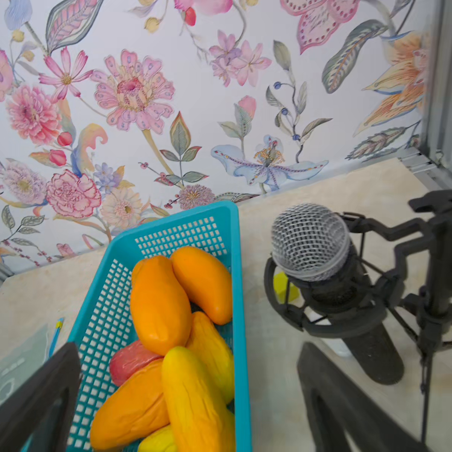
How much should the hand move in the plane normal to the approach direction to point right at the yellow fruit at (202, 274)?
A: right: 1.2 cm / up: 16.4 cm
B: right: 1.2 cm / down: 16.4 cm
B
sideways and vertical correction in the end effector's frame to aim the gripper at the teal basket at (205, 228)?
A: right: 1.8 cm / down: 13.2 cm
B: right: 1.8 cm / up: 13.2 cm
A
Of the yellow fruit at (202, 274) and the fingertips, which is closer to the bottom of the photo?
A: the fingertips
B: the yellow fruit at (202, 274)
A
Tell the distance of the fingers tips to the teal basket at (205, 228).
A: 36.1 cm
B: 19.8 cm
A
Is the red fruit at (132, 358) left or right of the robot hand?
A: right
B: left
B
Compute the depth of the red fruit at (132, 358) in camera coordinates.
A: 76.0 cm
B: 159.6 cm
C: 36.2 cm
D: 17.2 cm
C
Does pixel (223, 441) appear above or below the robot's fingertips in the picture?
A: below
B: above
A
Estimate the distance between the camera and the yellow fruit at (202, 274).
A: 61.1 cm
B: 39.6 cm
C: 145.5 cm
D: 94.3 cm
B
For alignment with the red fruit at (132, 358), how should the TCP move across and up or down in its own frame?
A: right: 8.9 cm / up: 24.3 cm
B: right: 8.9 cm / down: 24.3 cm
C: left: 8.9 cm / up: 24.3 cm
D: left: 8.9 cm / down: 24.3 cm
D
